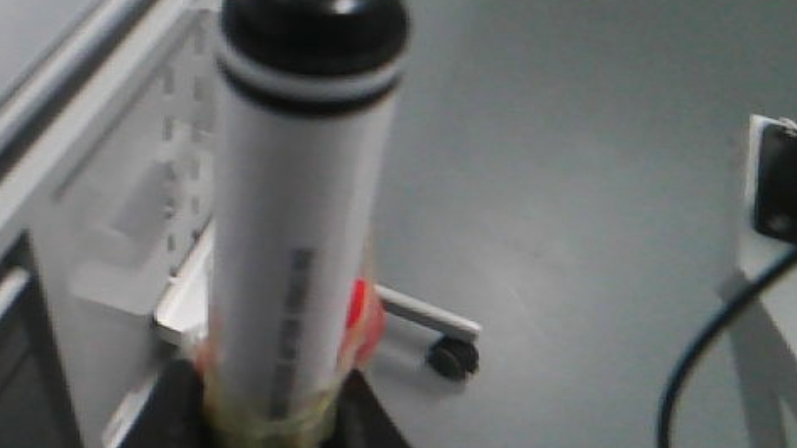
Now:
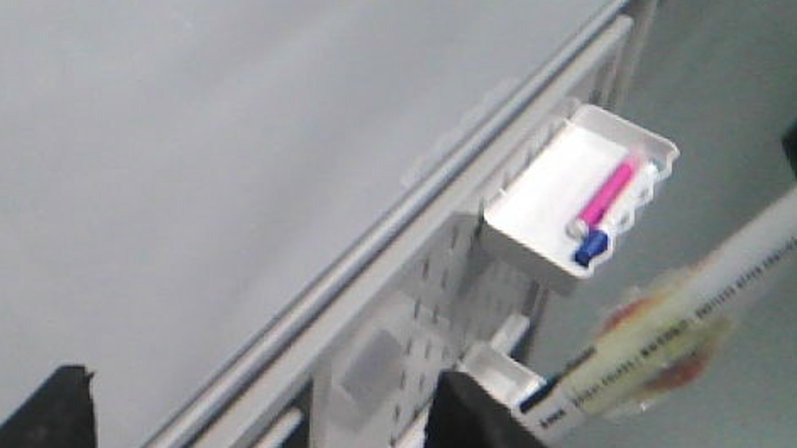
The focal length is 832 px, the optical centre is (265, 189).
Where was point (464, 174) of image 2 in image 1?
out of view
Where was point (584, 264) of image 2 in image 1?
hidden
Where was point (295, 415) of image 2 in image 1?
[18, 273]
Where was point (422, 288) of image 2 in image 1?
[169, 104]
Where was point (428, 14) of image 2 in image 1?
out of view
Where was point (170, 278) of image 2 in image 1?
out of view
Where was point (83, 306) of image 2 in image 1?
out of view
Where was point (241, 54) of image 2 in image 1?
out of view
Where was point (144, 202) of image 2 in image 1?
out of view
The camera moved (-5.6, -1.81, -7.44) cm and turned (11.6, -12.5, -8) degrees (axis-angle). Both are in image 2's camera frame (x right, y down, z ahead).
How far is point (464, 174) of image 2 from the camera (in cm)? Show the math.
Same point in image 1: out of view, so can't triangulate
Depth ≈ 55.4 cm
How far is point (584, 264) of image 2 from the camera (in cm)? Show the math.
Same point in image 1: hidden, so can't triangulate
Depth ≈ 62.0 cm
